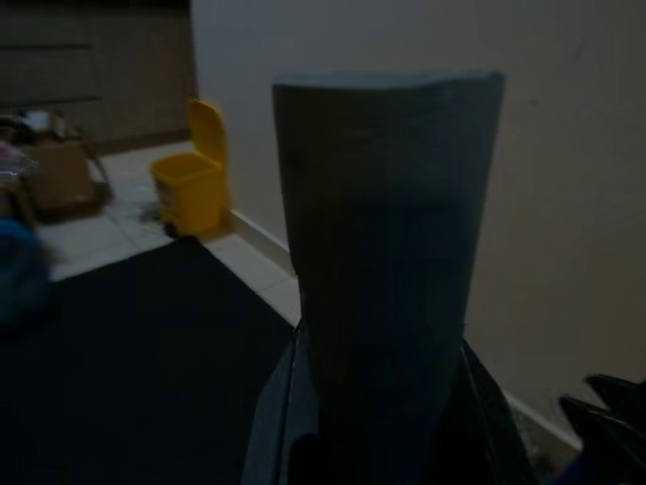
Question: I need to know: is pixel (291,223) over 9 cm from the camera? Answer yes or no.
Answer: no

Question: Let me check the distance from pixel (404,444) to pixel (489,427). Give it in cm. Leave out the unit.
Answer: 1.4

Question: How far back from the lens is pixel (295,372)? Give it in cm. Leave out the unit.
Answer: 7.3

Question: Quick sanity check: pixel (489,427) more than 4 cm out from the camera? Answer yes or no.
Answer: yes

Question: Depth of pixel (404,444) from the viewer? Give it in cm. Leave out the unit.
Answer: 6.7

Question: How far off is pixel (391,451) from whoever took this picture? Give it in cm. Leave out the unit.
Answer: 6.8

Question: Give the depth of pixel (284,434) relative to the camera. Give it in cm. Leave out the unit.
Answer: 6.3

